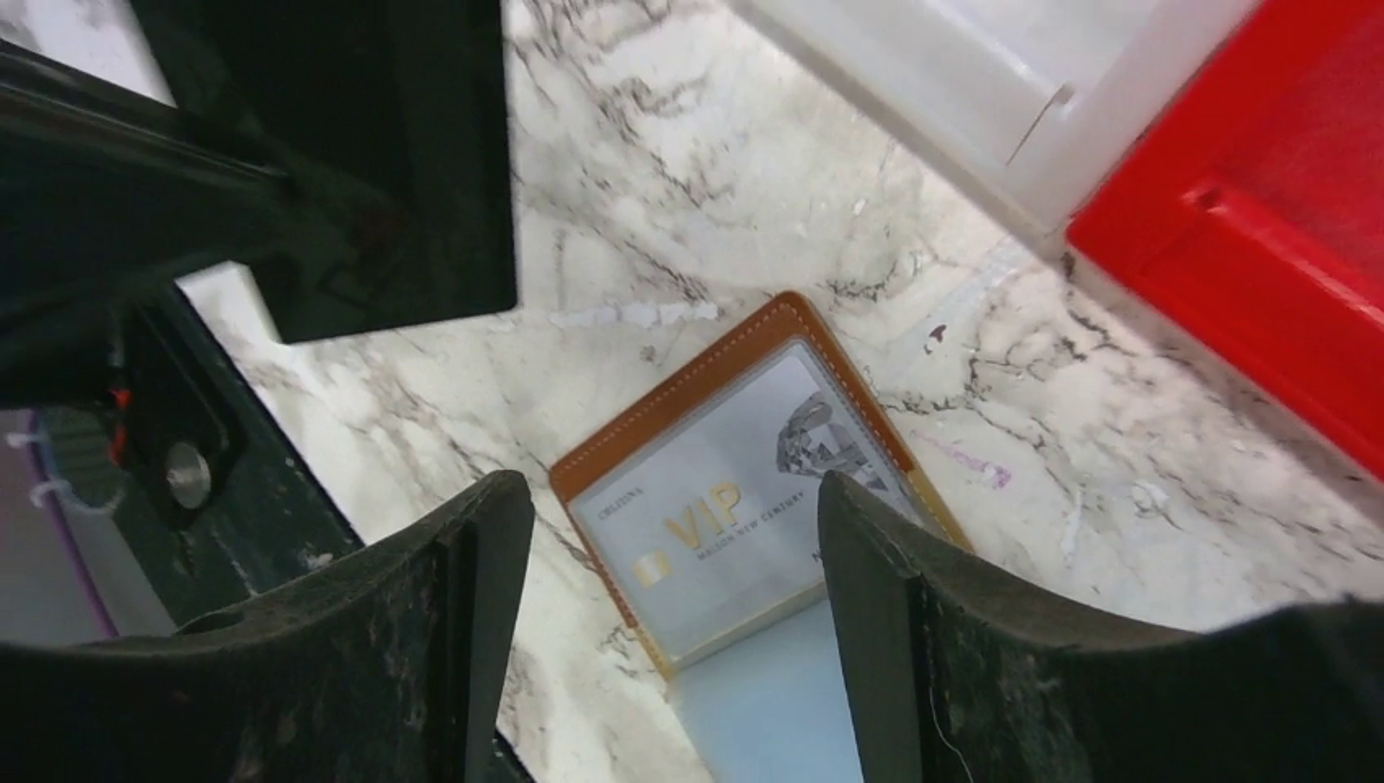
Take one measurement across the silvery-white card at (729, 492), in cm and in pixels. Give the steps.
True size: about 5.9 cm
Endpoints: (679, 423), (803, 593)
Apparent size = sqrt((803 - 679)^2 + (593 - 423)^2) = 210 px
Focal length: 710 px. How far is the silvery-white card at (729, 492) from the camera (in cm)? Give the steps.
Distance = focal length * true size / apparent size = 710 * 5.9 / 210 = 19.9 cm
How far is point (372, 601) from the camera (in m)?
0.080
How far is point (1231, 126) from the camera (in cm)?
10.4
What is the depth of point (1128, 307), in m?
0.162
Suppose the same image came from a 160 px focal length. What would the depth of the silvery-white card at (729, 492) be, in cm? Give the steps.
Distance = focal length * true size / apparent size = 160 * 5.9 / 210 = 4.5 cm
